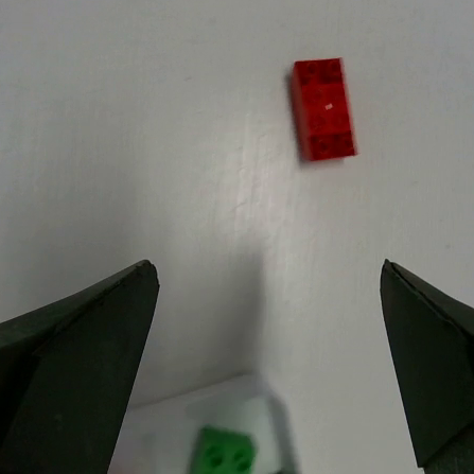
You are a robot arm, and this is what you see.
Where along the depth axis is the green lego at <225, 452>, counting from the camera? I need it in cm.
23.7 centimetres
What does the red lego at <319, 94> measure across? I need it in cm.
3.5 centimetres
How far is the red lego at <319, 94> from me, looking through this camera? I need it in cm.
26.2 centimetres
